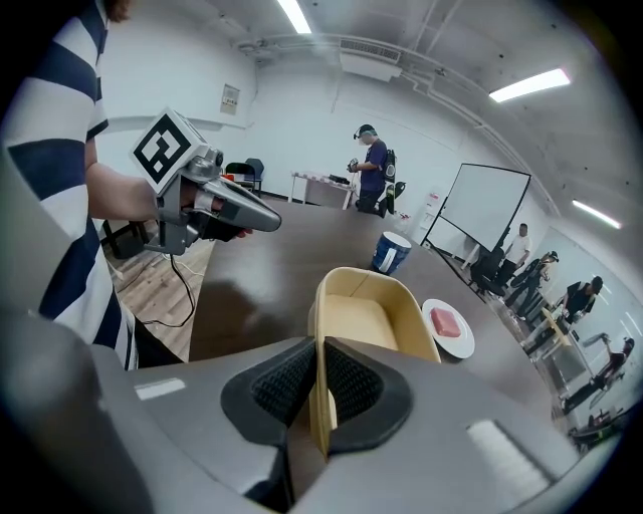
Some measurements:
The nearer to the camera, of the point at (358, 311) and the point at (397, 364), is the point at (397, 364).
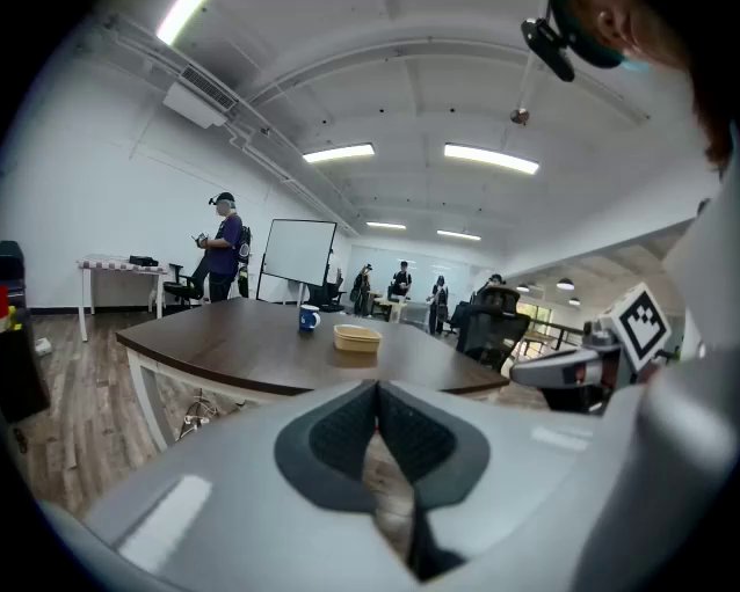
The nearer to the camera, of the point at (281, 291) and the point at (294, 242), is the point at (294, 242).
